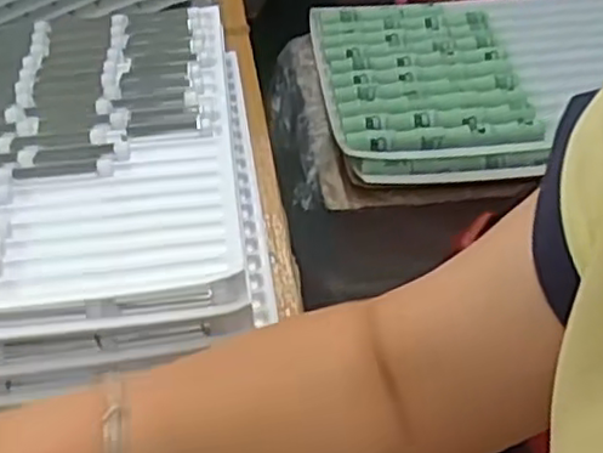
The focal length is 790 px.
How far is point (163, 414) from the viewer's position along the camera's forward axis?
34.9 centimetres

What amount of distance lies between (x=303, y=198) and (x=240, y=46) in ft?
0.78

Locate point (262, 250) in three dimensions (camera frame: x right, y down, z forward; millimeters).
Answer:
(-27, 16, 541)

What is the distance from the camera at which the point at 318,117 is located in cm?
102.7

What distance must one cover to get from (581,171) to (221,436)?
19.5cm

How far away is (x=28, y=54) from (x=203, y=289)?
0.977ft

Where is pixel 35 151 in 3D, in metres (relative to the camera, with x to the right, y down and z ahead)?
(-0.183, -0.052, 0.531)

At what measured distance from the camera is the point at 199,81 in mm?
590

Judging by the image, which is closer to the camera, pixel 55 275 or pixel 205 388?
pixel 205 388

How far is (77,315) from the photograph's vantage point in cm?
44.0

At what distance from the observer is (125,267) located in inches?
17.80

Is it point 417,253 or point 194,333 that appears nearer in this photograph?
point 194,333

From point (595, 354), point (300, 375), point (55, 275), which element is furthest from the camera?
point (55, 275)

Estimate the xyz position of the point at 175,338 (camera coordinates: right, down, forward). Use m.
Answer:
(-0.075, 0.065, 0.466)

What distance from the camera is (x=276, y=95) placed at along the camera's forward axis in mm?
1163

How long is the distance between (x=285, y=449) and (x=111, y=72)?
13.69 inches

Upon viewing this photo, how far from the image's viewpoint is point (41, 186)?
51.1 centimetres

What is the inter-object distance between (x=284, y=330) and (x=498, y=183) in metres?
0.60

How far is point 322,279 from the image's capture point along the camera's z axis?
40.83 inches

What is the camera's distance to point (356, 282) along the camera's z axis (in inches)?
41.36

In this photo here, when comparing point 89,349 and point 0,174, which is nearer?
point 89,349

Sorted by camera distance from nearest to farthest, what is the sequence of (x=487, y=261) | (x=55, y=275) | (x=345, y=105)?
(x=487, y=261) < (x=55, y=275) < (x=345, y=105)

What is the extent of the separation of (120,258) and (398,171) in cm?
49.8
